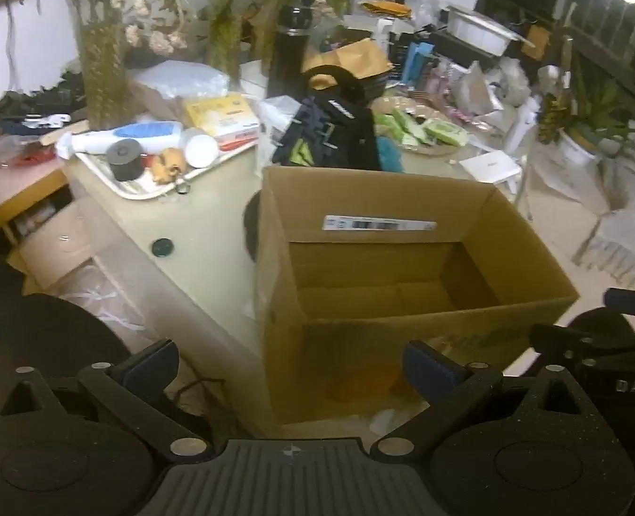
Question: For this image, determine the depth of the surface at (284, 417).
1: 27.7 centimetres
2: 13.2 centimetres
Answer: 1

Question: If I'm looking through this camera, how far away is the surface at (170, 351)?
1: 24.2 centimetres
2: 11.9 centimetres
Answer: 2

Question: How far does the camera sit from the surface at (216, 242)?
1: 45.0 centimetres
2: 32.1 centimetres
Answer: 1

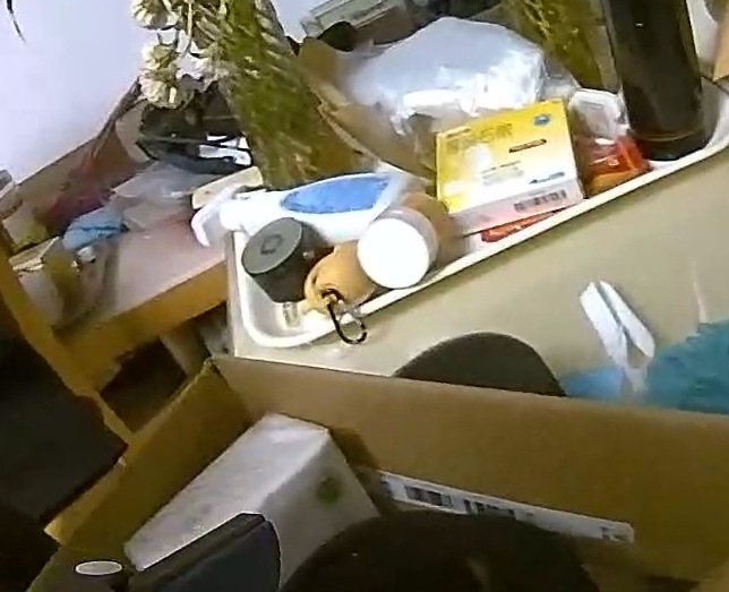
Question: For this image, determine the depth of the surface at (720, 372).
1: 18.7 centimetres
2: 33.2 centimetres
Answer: 2

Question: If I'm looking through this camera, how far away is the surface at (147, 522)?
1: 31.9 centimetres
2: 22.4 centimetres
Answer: 1

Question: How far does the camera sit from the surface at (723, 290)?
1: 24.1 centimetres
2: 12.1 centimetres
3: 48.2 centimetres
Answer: 3

